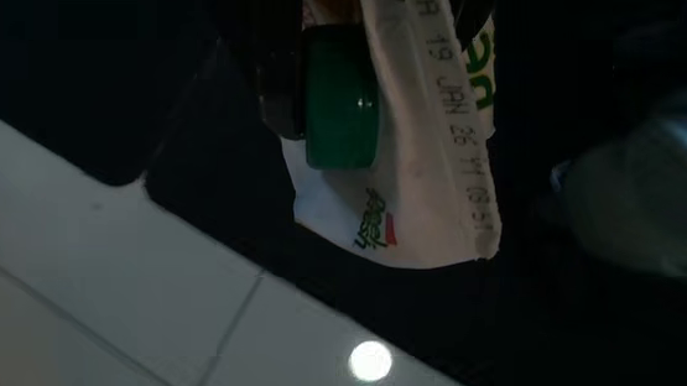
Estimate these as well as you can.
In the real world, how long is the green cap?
2.4 cm.
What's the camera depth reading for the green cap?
8.0 cm.
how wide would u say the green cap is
1.2 cm.
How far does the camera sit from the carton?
7.5 cm.
